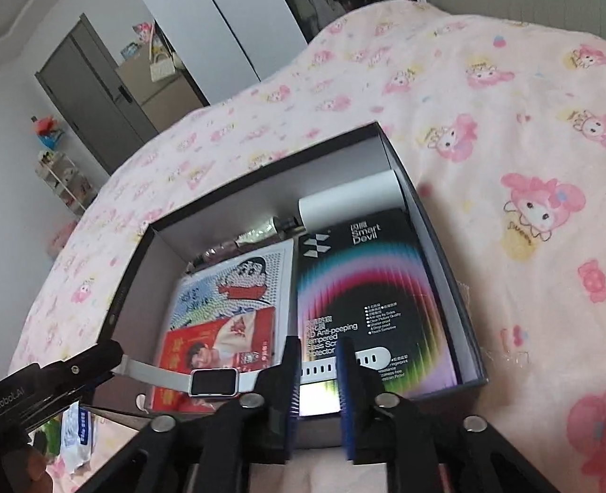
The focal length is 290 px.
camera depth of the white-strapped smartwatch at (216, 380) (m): 0.202
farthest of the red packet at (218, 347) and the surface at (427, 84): surface at (427, 84)
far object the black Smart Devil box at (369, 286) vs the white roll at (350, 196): white roll
